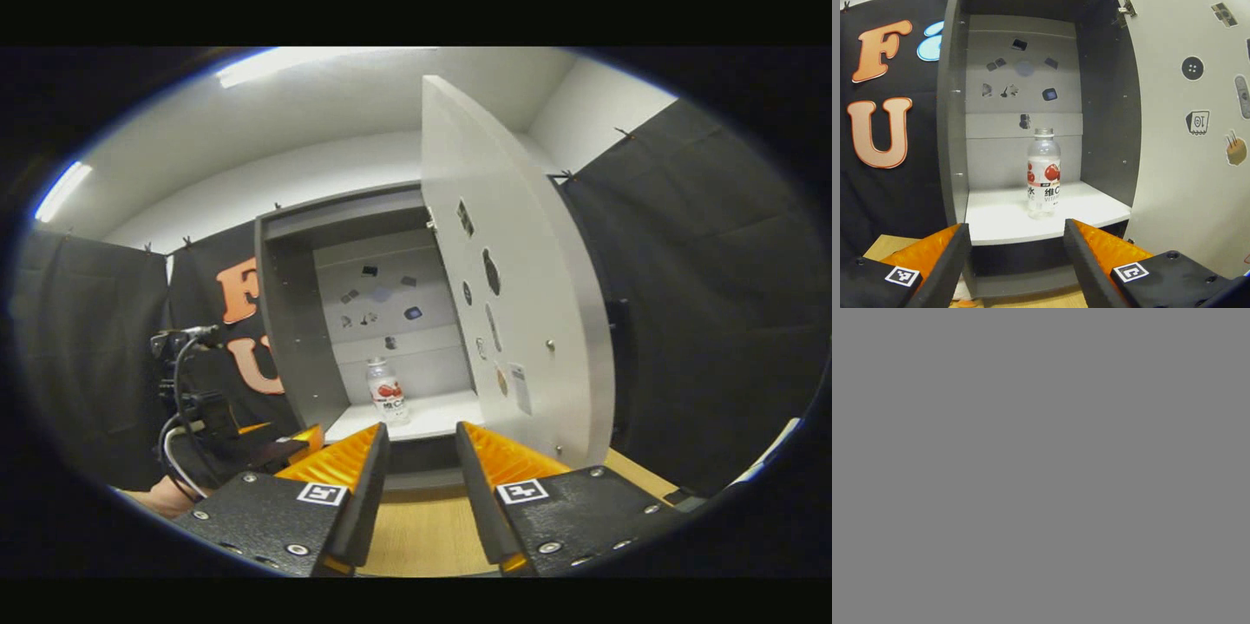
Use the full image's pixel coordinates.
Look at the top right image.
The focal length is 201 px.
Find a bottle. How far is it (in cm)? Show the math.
Position in the image: (1043, 173)
Endpoints: (1027, 173), (1060, 173)
Size in the image = 1060 - 1027 = 33 px
True size ≈ 6.3 cm
Distance from the camera = focal length × true size / size in the image = 201 × 6.3 / 33 = 38.4 cm
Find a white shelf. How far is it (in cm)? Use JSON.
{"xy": [1001, 217], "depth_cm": 39.0}
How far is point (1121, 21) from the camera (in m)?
0.349
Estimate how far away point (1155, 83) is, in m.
0.290
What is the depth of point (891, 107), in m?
0.678
